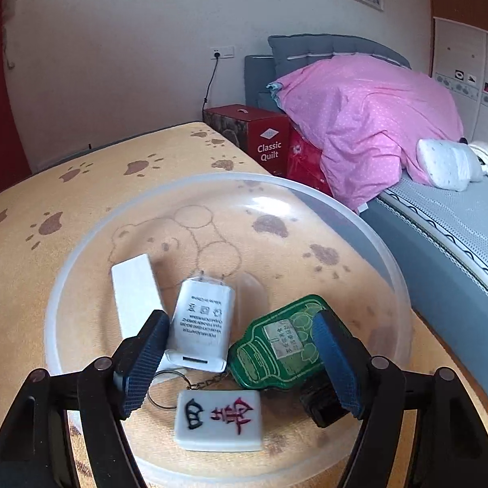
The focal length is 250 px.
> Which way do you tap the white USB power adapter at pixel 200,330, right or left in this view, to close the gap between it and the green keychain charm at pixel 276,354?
Right.
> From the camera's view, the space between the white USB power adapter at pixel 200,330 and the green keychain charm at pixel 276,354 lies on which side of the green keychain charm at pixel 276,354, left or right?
Left.
